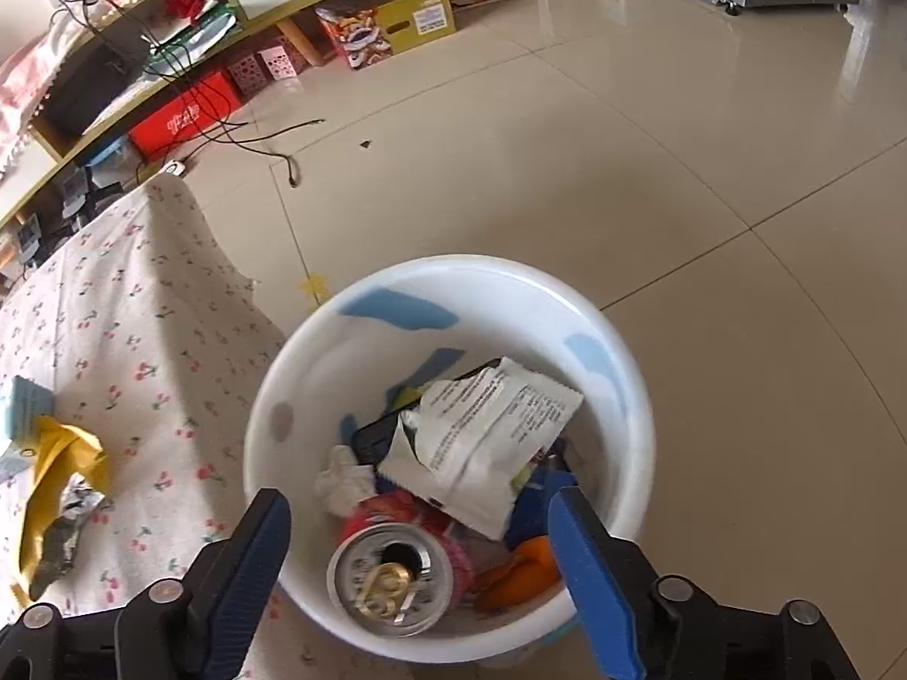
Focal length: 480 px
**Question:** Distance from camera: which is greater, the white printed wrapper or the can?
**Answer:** white printed wrapper

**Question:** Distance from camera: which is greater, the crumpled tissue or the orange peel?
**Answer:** crumpled tissue

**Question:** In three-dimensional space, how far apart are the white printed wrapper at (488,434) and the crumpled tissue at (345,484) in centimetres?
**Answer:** 8.5

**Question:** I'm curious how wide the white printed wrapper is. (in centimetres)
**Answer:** 6.8

